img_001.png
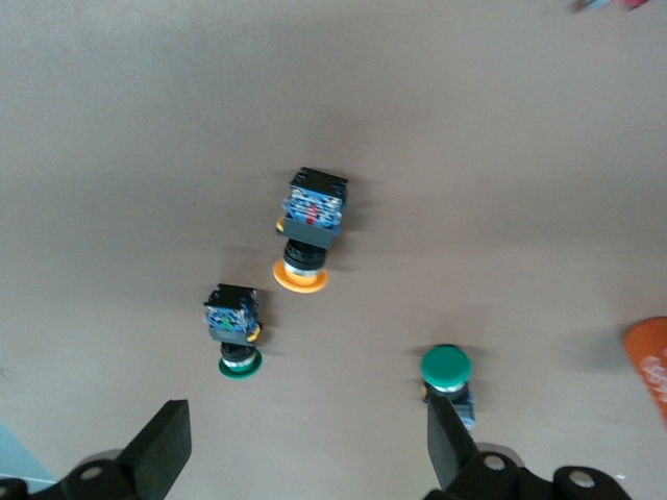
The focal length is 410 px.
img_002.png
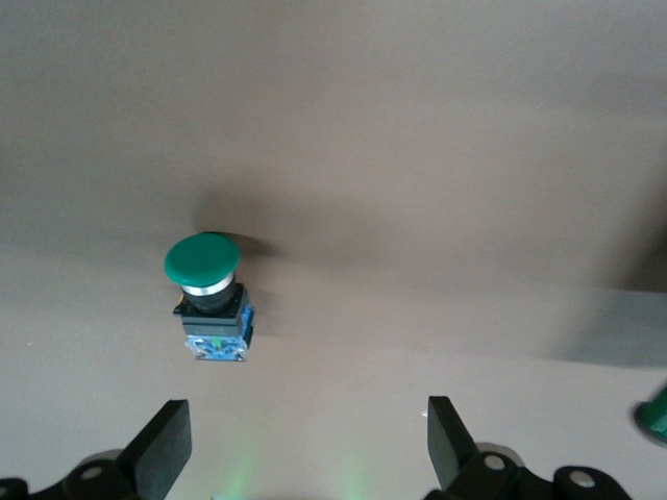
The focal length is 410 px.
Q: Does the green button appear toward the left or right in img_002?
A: left
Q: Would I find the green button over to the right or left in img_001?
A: right
